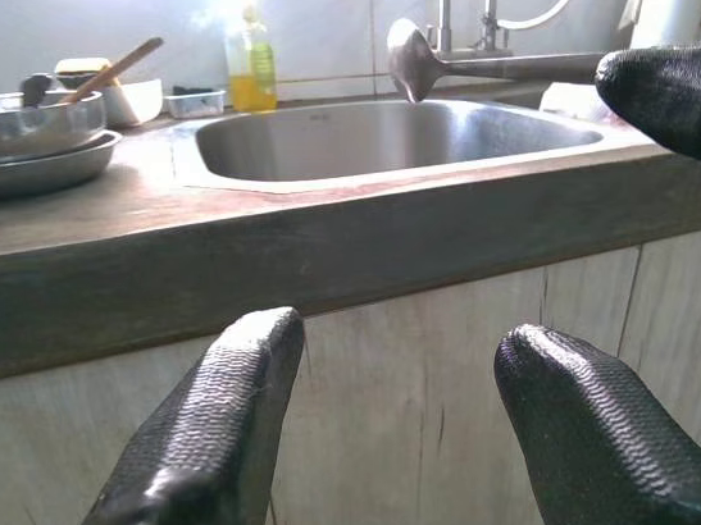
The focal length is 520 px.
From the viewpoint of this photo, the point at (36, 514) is 404 millimetres away.
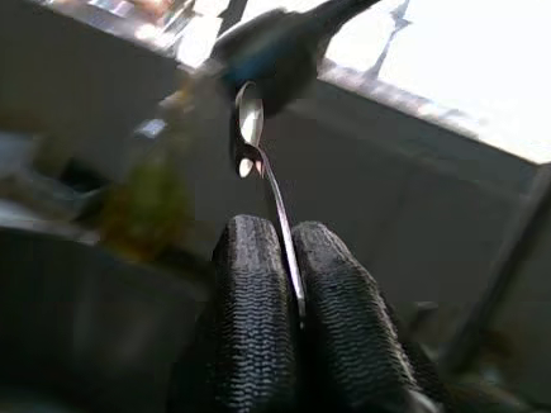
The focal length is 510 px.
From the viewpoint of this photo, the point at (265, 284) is 73 millimetres away.
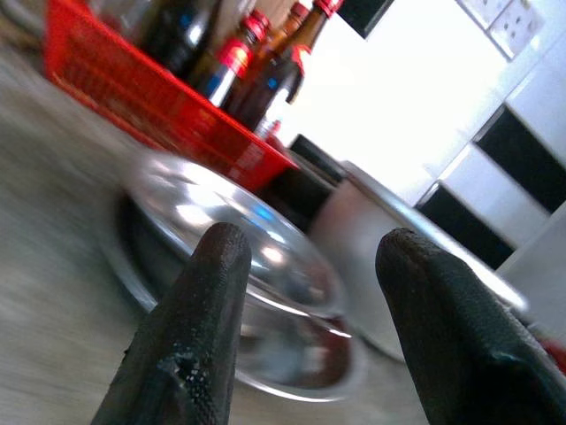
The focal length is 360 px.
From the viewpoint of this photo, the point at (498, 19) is 668 millimetres away.
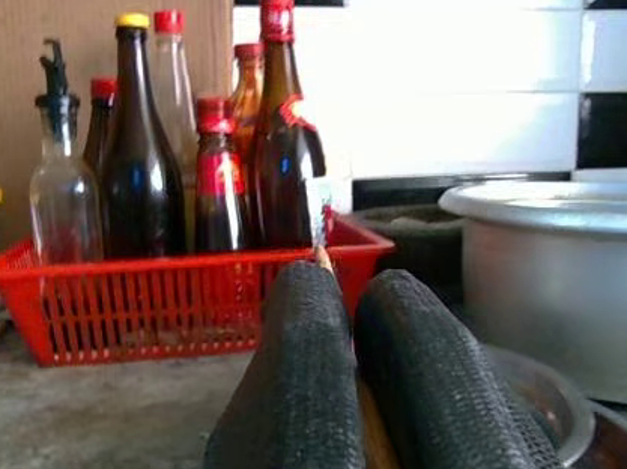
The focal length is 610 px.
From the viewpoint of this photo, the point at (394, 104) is 700 millimetres away.
